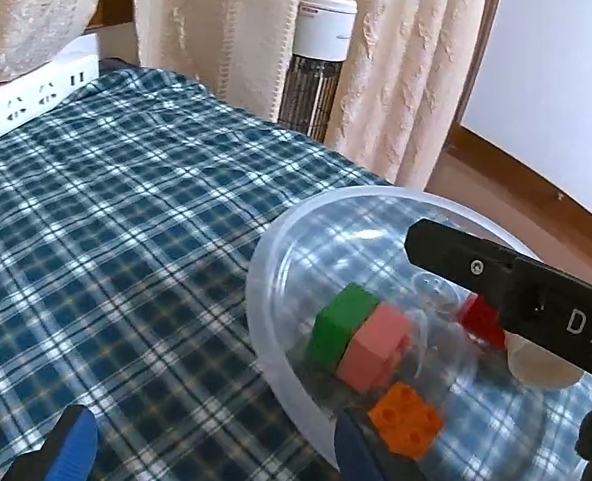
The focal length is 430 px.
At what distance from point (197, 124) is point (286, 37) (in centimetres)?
22.2

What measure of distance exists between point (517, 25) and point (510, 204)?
3.341ft

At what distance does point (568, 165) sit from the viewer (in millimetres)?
2140

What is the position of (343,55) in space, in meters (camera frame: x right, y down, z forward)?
(0.083, -0.287, 0.623)

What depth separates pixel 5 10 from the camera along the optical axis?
265mm

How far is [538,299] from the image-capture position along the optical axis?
4.16 inches

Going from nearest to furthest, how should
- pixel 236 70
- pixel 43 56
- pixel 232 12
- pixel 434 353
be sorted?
pixel 434 353 → pixel 43 56 → pixel 232 12 → pixel 236 70

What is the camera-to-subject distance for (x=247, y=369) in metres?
0.20

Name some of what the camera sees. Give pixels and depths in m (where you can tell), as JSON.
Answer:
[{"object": "bowl", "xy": [282, 314]}, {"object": "white power strip", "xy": [24, 102], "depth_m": 0.341}]

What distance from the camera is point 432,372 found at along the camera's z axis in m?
0.22

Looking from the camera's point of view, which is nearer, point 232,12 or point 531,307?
point 531,307

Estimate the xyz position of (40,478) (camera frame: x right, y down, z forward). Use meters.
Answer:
(-0.050, 0.048, 0.065)

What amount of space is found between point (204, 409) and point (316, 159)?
0.25 metres

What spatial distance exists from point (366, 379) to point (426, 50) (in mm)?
1127

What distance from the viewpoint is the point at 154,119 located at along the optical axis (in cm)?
38.2

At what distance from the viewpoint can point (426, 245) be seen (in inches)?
6.35

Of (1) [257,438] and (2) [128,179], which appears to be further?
(2) [128,179]

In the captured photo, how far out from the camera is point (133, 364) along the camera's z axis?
7.37 inches
